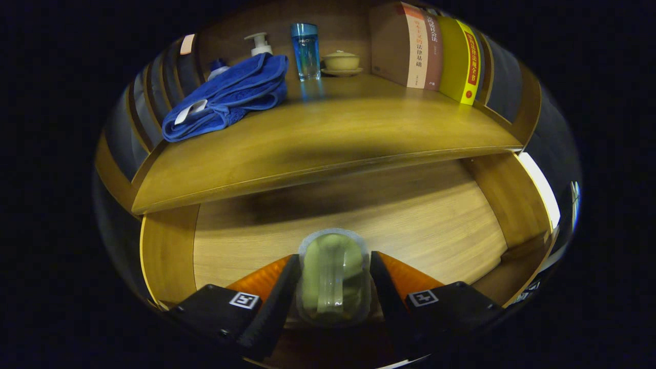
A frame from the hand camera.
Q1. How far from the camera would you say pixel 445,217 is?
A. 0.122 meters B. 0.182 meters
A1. B. 0.182 meters

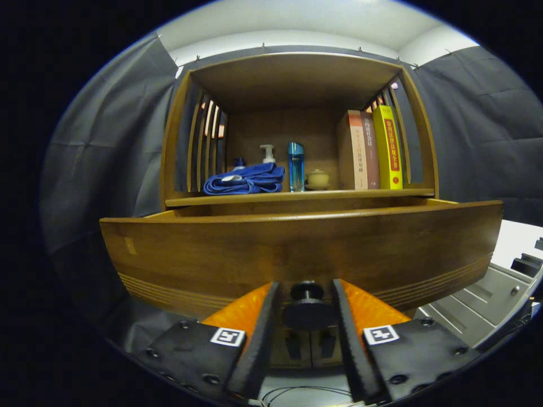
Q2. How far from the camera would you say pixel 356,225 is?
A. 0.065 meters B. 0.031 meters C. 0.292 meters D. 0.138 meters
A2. D. 0.138 meters

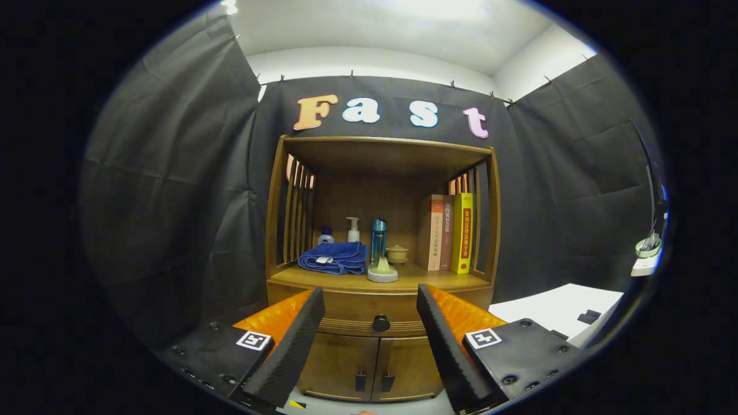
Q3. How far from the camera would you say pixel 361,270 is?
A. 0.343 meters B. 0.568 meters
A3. B. 0.568 meters

